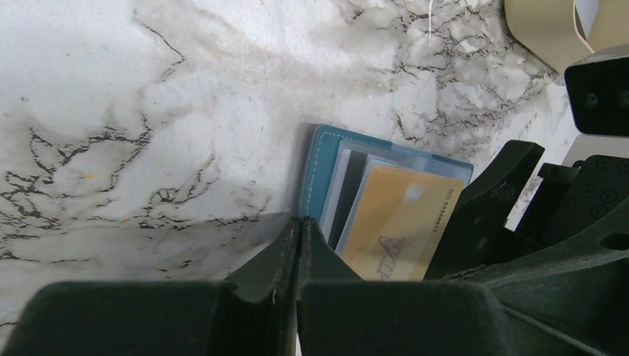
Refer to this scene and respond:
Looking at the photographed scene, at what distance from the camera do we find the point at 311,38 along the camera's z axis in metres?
0.139

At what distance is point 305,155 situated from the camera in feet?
0.499

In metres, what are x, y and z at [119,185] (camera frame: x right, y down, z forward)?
(-0.063, 0.003, 0.107)

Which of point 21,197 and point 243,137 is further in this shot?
point 243,137

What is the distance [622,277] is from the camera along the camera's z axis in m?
0.120

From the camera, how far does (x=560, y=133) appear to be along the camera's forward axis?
372mm

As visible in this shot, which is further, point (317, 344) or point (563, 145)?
point (563, 145)

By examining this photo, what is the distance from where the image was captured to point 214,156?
0.125m

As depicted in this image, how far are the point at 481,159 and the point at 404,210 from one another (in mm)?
132

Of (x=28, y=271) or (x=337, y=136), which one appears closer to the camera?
(x=28, y=271)

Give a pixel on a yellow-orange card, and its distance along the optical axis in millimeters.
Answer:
[396, 220], 170 millimeters

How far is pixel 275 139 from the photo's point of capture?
140 mm

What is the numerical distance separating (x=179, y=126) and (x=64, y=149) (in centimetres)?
3.4

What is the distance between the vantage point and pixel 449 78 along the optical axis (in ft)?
0.683

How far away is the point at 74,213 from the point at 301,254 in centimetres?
7.1

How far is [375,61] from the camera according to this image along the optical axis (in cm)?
16.5

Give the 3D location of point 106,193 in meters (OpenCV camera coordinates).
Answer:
(-0.067, 0.005, 0.106)

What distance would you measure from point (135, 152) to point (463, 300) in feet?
0.353
